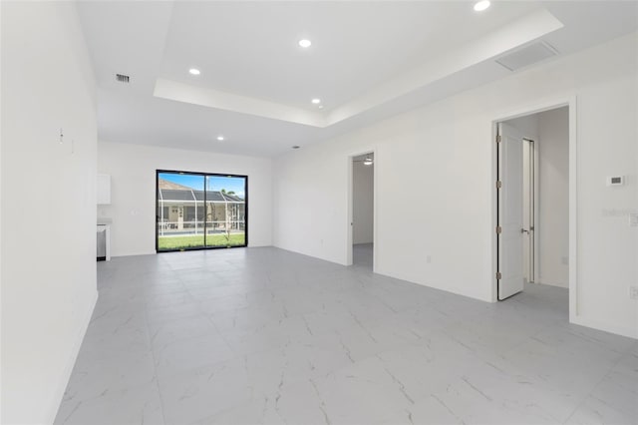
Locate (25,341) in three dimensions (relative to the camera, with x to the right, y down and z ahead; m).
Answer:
(-1.31, 0.58, 1.33)

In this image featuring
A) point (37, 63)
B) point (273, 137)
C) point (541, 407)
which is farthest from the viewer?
point (273, 137)

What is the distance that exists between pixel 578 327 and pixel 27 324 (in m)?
4.44

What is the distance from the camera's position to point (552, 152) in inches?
186

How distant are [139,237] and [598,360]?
886 centimetres

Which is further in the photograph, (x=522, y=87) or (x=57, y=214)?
(x=522, y=87)

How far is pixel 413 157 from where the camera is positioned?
495cm

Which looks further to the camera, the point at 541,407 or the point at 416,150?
the point at 416,150

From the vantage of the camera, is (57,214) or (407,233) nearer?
(57,214)

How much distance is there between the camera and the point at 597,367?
233cm

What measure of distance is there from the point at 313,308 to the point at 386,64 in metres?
3.32

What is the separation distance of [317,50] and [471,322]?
3589mm

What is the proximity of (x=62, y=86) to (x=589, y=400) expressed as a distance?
407 cm

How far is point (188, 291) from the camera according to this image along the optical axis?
4383 mm

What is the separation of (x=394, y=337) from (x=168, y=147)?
7696 millimetres

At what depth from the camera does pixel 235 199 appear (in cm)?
959

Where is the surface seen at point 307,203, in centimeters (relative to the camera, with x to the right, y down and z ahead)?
(-30, -25, 790)

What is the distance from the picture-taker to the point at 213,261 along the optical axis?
6.86 metres

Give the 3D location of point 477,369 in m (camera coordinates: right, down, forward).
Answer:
(1.21, 1.20, 2.28)

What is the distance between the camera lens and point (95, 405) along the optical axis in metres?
1.85

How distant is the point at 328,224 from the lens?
23.2 feet

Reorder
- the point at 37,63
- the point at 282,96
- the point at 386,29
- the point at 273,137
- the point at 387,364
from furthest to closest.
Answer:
the point at 273,137, the point at 282,96, the point at 386,29, the point at 387,364, the point at 37,63

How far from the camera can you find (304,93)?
4965 millimetres
